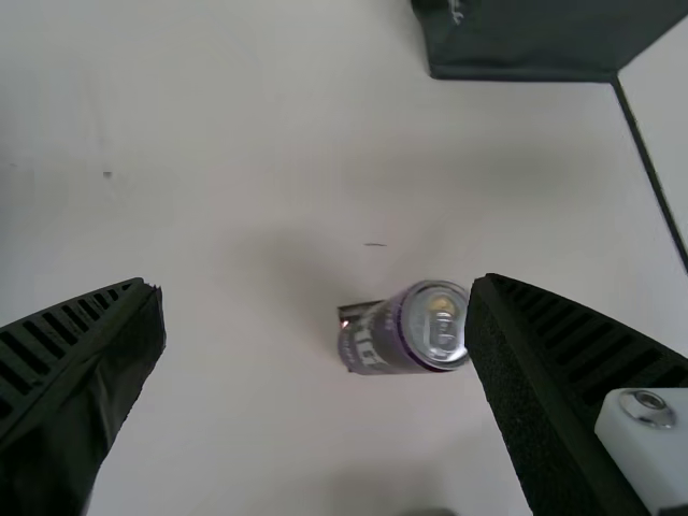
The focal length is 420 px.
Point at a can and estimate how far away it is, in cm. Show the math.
Position in the image: (406, 333)
Edges: (402, 291), (404, 373)
Apparent size = √((404 - 402)² + (373 - 291)²) = 82 px
Real size ≈ 5.3 cm
Depth = focal length · real size / apparent size = 420 · 5.3 / 82 = 27.1 cm
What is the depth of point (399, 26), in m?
0.52
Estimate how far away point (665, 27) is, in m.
0.50
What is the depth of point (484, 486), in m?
0.38
